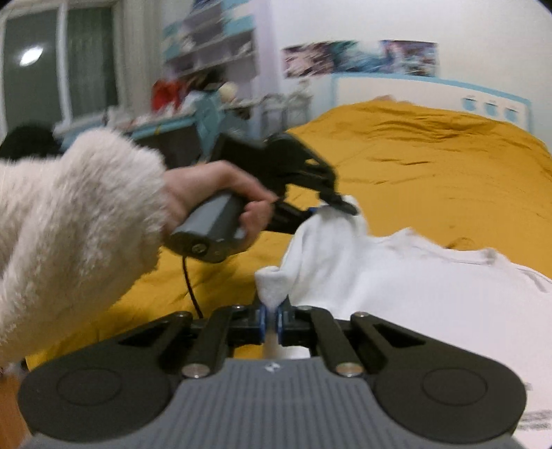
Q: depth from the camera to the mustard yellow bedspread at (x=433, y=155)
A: around 1.00 m
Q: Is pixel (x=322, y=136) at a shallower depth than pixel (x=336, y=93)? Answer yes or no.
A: yes
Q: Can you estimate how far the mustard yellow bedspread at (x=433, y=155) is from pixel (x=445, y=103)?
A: around 0.95 m
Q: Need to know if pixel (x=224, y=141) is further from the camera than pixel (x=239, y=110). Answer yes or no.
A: no
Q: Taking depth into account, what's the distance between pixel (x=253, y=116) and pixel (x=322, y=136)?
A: around 0.90 m
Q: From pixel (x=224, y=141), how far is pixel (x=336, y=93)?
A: around 2.05 m
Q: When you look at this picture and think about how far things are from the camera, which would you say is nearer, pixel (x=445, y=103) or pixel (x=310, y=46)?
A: pixel (x=445, y=103)
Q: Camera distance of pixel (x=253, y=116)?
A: around 2.04 m
